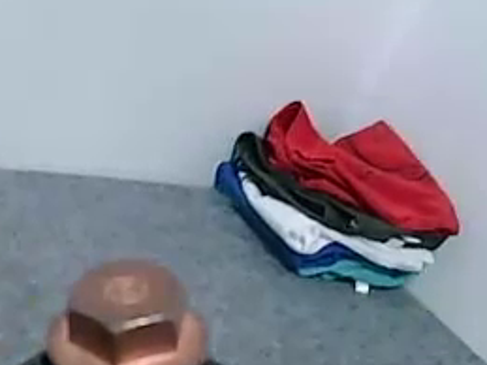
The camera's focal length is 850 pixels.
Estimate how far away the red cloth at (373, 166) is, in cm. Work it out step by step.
Actual size ≈ 18.0 cm
Edge pixels: (271, 122), (449, 200)
Apparent size = √((449 - 271)² + (200 - 122)²) = 194 px
Distance from the camera = focal length × actual size / apparent size = 850 × 18.0 / 194 = 78.9 cm
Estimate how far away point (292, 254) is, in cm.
72.1
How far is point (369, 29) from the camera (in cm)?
81.1
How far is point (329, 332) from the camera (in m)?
0.673
